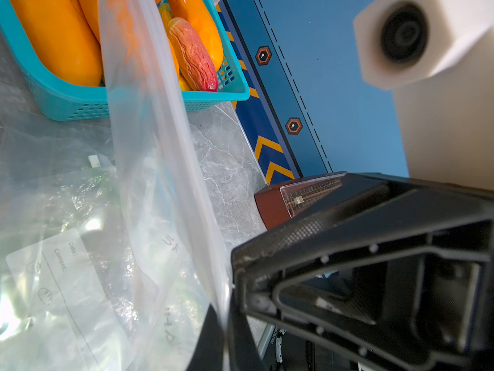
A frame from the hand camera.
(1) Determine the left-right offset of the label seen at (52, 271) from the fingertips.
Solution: 16.7 centimeters to the left.
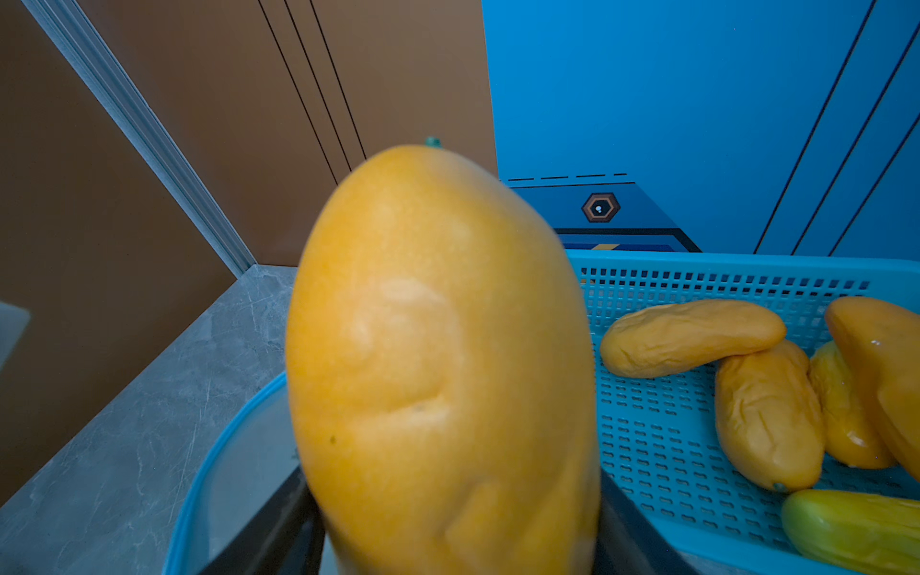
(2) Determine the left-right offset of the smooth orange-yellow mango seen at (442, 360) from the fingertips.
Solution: 0.2 centimeters to the left.
